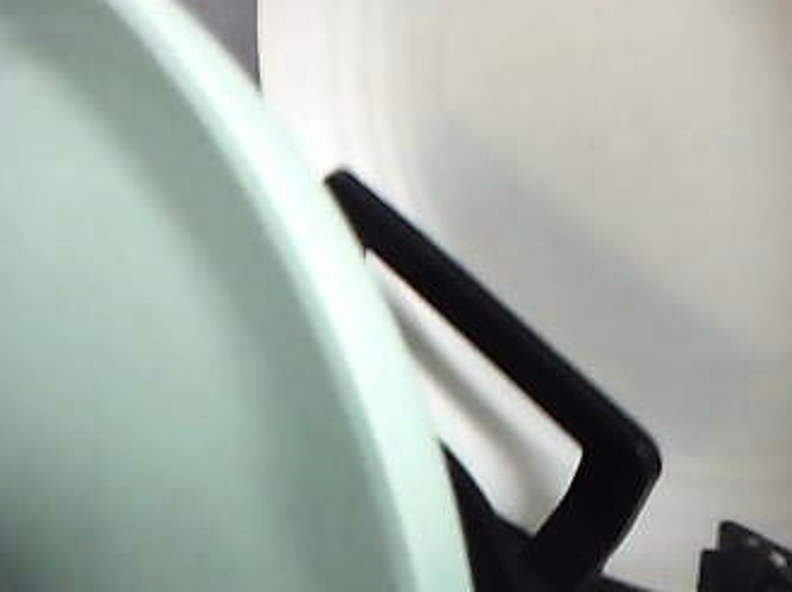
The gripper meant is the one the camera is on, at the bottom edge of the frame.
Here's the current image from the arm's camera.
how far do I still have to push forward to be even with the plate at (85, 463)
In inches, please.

Around 2.4 inches forward.

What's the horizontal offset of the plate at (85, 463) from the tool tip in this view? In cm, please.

Approximately 4.6 centimeters to the left.

